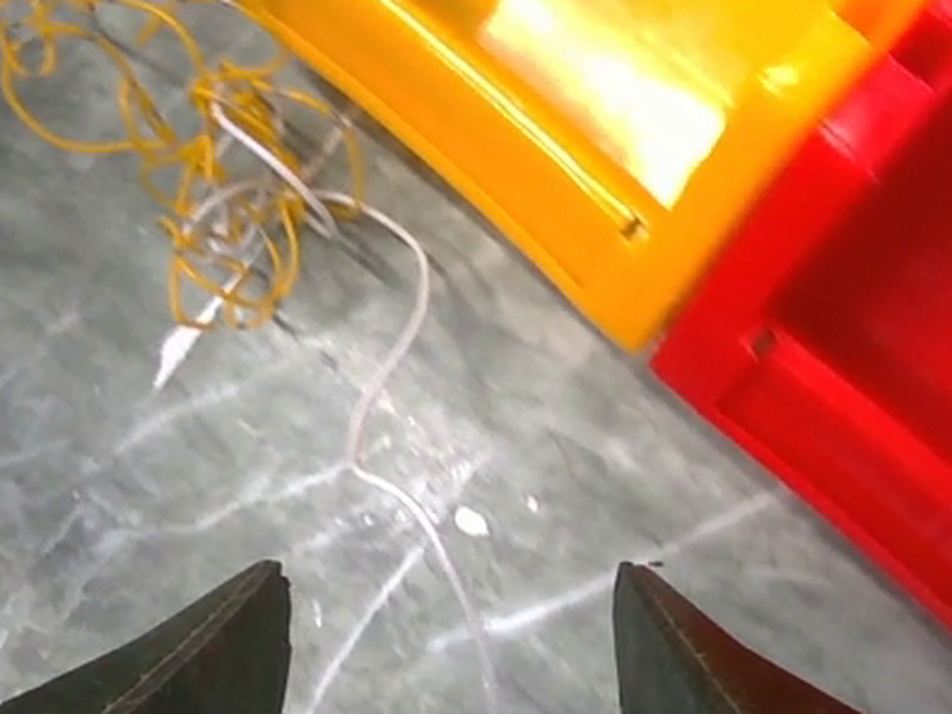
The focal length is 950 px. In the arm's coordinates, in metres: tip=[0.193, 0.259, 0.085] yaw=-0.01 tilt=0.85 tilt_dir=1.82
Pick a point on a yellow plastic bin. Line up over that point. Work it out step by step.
Yellow plastic bin: at (606, 66)
Going straight down, the gripper lands at: (554, 531)
Error right in the picture ≈ 0.012 m
Error up in the picture ≈ 0.102 m
Picture right, in the arm's axes = (cos(yaw), sin(yaw)) = (cos(-0.01), sin(-0.01)) = (1.000, -0.010)
Picture up, in the arm's axes = (-sin(yaw), cos(yaw)) = (0.010, 1.000)
Move = error right · picture right + error up · picture up = 0.012 · (1.000, -0.010) + 0.102 · (0.010, 1.000) = (0.013, 0.102) m
New position = tip + move = (0.193, 0.259) + (0.013, 0.102) = (0.206, 0.361) m
Length of the move = √(0.013² + 0.102²) = 0.103 m
Already lined up (within 0.02 m)? 0.103 ≥ 0.02, so no
